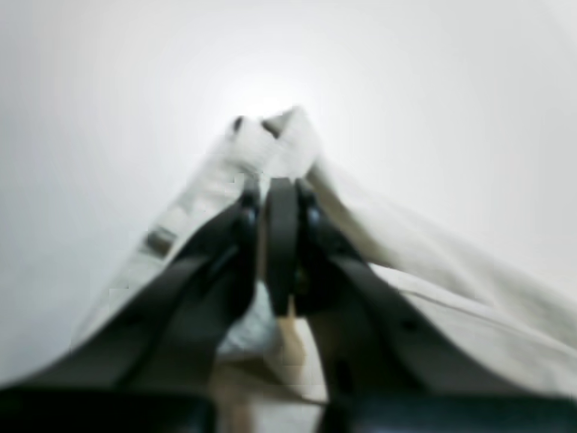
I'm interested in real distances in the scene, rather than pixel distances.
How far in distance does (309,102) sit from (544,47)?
188 mm

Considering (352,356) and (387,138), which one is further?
(387,138)

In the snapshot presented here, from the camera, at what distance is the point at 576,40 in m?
0.251

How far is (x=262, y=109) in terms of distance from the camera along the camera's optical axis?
0.583 ft

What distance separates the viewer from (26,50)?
0.151 m

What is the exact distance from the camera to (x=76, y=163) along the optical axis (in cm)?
14.8

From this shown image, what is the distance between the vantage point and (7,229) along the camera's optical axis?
0.136m

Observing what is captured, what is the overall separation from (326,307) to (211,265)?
0.032m

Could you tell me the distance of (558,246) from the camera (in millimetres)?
212

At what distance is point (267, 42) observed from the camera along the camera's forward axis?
18.6 cm

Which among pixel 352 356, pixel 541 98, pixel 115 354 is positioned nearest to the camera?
pixel 115 354

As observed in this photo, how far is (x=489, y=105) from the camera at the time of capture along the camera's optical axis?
0.716 feet

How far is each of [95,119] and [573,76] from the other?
315mm

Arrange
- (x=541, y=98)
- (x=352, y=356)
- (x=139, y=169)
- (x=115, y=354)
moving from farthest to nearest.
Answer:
(x=541, y=98), (x=139, y=169), (x=352, y=356), (x=115, y=354)

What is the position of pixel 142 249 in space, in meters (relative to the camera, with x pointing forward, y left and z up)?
(0.149, 0.069, -0.016)

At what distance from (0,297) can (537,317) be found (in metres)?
0.270

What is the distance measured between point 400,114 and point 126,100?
0.153 meters

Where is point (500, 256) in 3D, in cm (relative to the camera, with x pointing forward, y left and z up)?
(19.8, -12.4, -2.4)

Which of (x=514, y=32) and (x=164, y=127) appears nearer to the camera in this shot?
(x=164, y=127)

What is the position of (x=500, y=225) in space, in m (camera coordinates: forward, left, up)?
(0.203, -0.127, -0.006)

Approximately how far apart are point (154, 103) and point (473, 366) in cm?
16.8

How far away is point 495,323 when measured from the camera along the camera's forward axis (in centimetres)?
18.1

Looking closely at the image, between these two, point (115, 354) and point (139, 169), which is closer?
point (115, 354)
